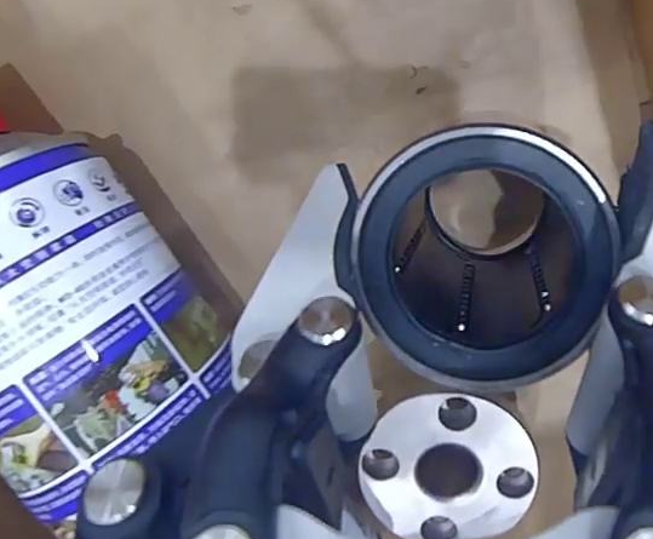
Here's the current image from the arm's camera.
The z-distance from the camera to the spot at pixel (75, 254) is 15.2 centimeters.
Weighing the spot at pixel (470, 45) against the spot at pixel (58, 130) for camera distance, the nearer is the spot at pixel (470, 45).
In camera coordinates, the silver flange disc at (447, 472) has a depth of 18.5 centimeters.
Looking through the camera, the spot at pixel (118, 218) is about 16.3 centimeters away.
Seen from the camera, the spot at pixel (49, 311) lies at a depth of 14.9 centimeters.
The distance between the lens and the spot at pixel (193, 67) is 18.2 centimeters.
